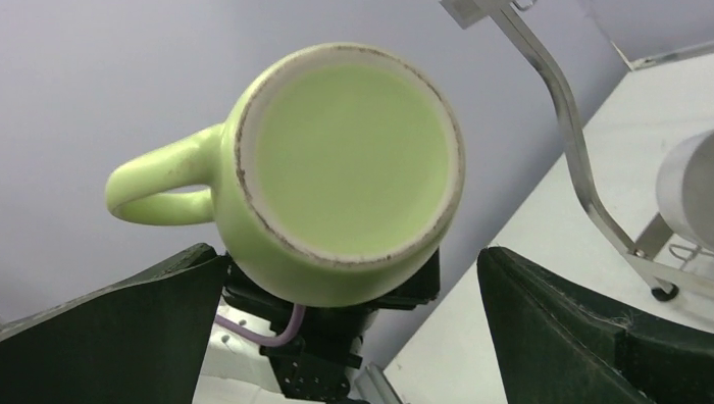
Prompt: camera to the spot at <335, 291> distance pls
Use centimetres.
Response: 11.2cm.

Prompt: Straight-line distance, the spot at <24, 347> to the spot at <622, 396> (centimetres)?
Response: 9.4cm.

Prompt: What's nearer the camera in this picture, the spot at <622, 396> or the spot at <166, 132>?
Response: The spot at <622, 396>.

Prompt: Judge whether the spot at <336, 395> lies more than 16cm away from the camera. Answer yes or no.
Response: Yes.

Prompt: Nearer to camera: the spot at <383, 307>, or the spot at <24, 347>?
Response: The spot at <24, 347>.

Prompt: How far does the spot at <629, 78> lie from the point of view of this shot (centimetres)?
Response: 80.0cm.

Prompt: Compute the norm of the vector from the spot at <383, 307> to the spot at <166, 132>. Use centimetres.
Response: 53.4cm.

